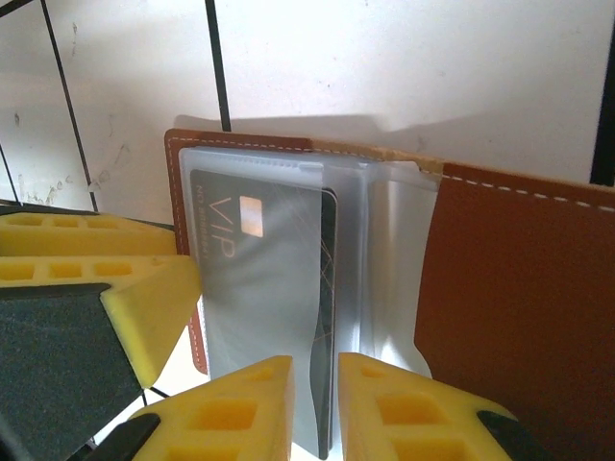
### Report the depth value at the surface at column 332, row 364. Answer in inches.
About 3.9 inches.

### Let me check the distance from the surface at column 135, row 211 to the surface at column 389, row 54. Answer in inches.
About 5.1 inches.

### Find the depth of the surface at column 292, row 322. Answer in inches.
About 4.1 inches.

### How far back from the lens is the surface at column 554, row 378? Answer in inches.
About 2.3 inches.

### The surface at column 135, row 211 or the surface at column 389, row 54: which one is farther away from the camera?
The surface at column 135, row 211.

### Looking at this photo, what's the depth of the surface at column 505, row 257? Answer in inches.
About 2.3 inches.

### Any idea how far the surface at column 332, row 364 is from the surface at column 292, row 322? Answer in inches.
About 0.6 inches.

